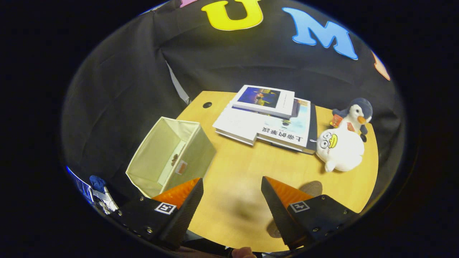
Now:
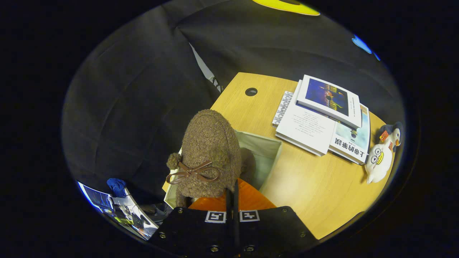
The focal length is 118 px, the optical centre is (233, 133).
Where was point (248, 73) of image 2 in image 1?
[209, 91]
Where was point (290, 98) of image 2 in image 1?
[230, 104]
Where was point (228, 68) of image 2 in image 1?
[196, 88]
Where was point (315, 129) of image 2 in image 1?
[243, 123]
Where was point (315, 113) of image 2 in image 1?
[246, 112]
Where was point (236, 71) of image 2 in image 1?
[201, 90]
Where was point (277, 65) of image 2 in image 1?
[230, 82]
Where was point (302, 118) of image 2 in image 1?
[233, 116]
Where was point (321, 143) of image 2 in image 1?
[248, 132]
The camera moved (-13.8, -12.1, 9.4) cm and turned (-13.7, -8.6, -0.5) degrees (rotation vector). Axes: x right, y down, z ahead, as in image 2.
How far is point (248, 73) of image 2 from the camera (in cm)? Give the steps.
Same point in image 1: (209, 91)
Lens distortion: too large to triangulate
Depth by eye ≈ 59.1 cm
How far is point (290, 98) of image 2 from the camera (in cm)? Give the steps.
Same point in image 1: (230, 104)
Lens distortion: too large to triangulate
Depth by eye ≈ 38.5 cm
